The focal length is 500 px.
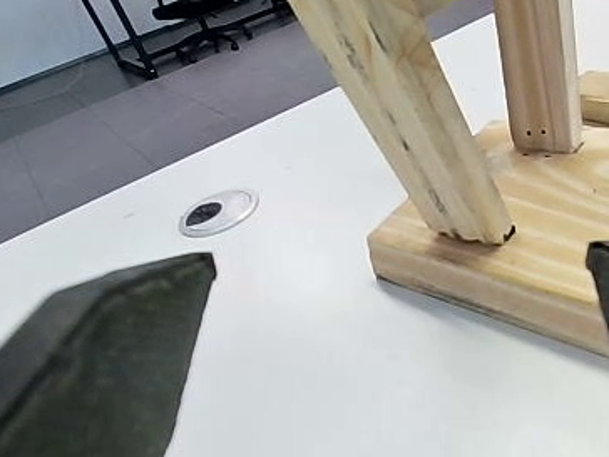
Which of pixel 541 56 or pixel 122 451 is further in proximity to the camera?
pixel 541 56

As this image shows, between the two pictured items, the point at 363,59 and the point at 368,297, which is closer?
the point at 363,59

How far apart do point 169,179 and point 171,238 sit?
0.098 m

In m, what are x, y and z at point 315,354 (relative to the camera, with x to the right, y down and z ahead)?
(0.006, 0.061, 0.244)

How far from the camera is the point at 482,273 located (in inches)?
8.42

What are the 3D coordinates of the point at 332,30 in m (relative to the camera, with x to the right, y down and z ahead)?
(0.010, -0.070, 0.182)

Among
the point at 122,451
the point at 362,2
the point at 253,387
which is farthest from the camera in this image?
the point at 253,387

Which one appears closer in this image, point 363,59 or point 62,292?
point 62,292

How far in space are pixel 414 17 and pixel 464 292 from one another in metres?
0.122

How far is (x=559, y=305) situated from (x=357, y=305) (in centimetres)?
10.3

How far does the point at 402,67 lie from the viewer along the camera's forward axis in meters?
0.176

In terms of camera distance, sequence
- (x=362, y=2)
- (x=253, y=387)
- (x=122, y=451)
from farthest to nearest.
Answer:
(x=253, y=387)
(x=362, y=2)
(x=122, y=451)

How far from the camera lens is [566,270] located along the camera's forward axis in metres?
0.198

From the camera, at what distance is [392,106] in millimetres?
191

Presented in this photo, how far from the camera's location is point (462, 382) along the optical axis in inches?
8.06

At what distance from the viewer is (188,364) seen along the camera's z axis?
0.089 metres

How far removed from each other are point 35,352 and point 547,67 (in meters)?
0.256

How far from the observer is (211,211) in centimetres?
39.7

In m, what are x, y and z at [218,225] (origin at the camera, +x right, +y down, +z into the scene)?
(-0.062, -0.002, 0.378)

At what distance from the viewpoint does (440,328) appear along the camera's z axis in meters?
0.231

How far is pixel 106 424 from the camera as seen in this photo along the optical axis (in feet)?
0.217

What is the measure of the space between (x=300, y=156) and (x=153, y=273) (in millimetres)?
359

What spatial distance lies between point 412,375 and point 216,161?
30.7 cm
